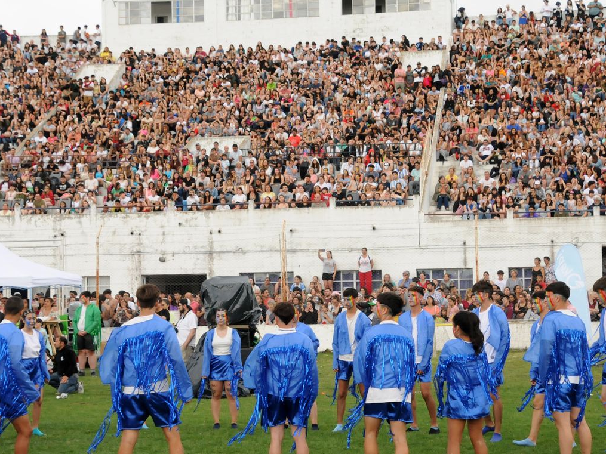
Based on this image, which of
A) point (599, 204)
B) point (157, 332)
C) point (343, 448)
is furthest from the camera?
point (599, 204)

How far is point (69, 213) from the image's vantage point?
2673 cm

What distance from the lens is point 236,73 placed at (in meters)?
35.9

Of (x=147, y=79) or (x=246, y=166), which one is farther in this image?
(x=147, y=79)

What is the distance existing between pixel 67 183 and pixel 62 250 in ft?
10.3

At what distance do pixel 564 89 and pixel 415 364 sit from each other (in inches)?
946

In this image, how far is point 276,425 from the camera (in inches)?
329

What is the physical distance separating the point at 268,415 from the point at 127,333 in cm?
151

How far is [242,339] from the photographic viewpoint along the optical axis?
51.7ft

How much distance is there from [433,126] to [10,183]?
44.5 feet

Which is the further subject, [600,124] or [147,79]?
[147,79]

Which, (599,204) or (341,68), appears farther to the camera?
(341,68)

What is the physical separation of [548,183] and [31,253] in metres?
14.7

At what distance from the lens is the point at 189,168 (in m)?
29.0

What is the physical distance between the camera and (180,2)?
42.7m

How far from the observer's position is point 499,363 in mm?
10453

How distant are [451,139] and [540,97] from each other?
3656 millimetres

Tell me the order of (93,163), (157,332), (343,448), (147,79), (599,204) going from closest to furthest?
(157,332)
(343,448)
(599,204)
(93,163)
(147,79)

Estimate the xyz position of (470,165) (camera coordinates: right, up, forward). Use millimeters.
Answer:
(4903, 1805, 28011)

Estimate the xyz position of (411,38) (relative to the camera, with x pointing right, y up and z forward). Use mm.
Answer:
(4665, 8117, 40977)

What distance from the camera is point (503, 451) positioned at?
10105mm

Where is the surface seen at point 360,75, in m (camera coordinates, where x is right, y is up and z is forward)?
(2.08, 5.53, 34.60)

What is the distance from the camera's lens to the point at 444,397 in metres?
8.42
